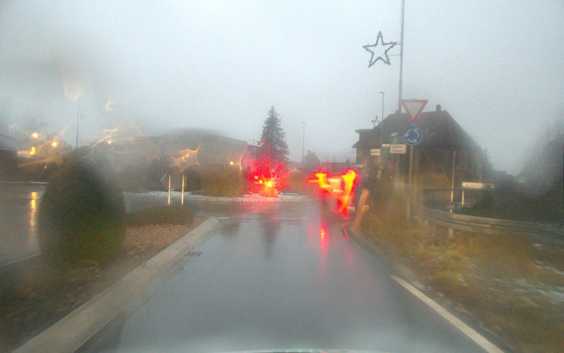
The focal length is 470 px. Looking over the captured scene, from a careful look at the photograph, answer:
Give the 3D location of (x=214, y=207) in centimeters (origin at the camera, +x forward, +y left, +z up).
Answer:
(2434, 368, -164)

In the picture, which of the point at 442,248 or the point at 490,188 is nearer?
the point at 442,248

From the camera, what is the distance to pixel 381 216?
41.6 feet

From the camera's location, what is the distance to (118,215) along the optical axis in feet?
23.2

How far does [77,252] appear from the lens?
6820 millimetres

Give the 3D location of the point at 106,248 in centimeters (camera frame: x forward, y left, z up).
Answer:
(696, 264, -104)

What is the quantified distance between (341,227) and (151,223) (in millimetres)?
10878

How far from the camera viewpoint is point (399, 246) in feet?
32.5

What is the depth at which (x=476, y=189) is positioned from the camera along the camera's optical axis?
30.1m

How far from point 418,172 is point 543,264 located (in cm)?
3644

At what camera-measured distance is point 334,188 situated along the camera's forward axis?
21221mm

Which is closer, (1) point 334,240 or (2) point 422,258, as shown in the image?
(2) point 422,258

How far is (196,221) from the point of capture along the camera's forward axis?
13082 mm

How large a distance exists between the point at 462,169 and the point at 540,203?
16468 millimetres

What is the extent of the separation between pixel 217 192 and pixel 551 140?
28991 mm

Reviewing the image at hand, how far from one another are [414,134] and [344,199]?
6.62 meters

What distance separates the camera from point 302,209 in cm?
3025

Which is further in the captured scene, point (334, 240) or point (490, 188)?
point (490, 188)

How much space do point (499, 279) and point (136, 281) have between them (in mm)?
5558

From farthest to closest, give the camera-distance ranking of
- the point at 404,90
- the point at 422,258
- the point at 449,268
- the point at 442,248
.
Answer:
the point at 404,90
the point at 442,248
the point at 422,258
the point at 449,268

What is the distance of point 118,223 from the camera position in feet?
23.2

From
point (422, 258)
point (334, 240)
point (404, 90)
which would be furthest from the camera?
point (334, 240)

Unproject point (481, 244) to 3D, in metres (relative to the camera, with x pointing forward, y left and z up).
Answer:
(8.64, -3.56, -1.24)
